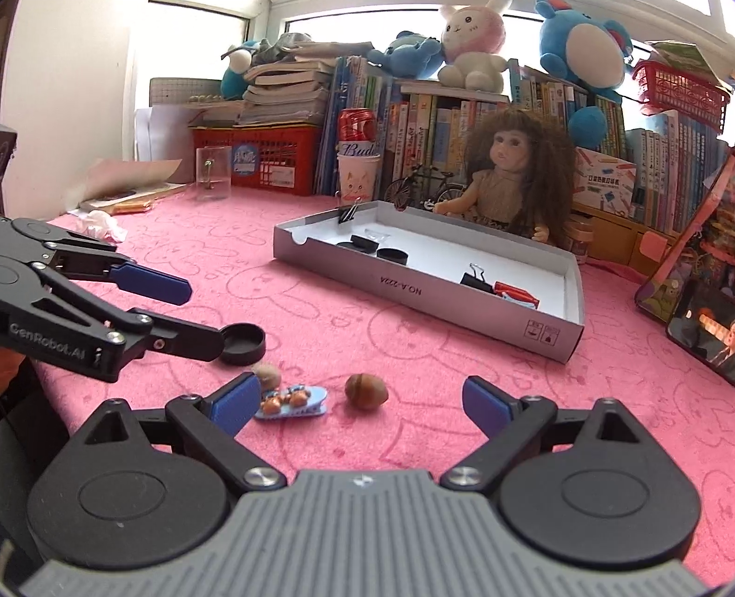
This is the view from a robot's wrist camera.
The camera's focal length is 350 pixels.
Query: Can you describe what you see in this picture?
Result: Robot gripper jaws reach over a pink-covered table with a few small objects and a shallow white box on it, while a doll, rows of books and plush toys stand in front of bright windows behind.
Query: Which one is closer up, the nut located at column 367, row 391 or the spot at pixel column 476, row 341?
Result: nut located at column 367, row 391
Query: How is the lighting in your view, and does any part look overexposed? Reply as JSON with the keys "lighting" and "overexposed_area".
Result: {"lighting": "bright daylight", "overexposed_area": "the windows in the background"}
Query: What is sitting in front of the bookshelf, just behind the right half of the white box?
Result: A doll with long brown hair
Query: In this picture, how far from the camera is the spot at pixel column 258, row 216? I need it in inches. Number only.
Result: 20.2
